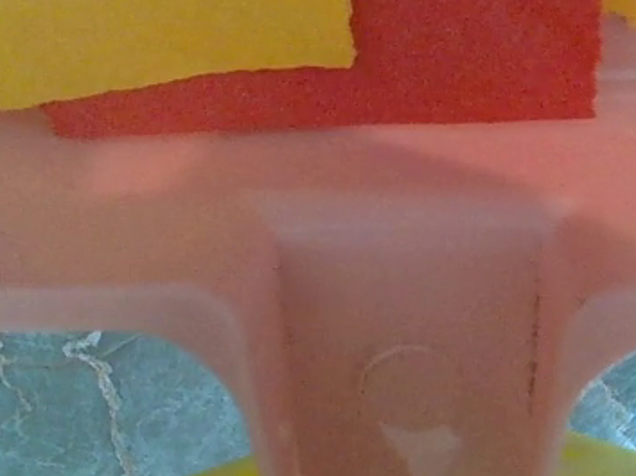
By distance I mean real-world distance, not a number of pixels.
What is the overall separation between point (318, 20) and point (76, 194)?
1.06 inches

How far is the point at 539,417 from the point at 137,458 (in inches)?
4.47

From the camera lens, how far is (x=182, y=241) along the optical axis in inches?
2.28

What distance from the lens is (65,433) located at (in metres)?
0.152

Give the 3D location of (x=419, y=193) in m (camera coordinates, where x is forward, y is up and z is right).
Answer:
(0.060, 0.004, 0.009)

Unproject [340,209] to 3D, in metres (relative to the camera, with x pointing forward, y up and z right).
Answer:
(0.060, 0.002, 0.002)

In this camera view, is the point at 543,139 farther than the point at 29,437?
No

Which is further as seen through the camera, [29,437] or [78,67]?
[29,437]

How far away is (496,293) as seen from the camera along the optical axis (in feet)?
0.195

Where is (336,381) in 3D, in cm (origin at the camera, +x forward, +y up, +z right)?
(6.6, -1.3, 0.2)

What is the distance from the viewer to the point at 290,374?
0.066 m

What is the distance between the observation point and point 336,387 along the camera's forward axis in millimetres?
66

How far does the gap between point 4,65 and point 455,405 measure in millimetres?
55

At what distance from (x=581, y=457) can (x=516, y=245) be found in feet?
0.103

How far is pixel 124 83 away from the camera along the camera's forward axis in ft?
0.234

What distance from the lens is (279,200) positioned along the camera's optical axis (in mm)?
62

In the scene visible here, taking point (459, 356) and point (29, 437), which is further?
point (29, 437)

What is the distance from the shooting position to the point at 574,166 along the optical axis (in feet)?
0.202

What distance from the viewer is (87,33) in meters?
0.070

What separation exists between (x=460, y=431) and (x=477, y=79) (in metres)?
0.034
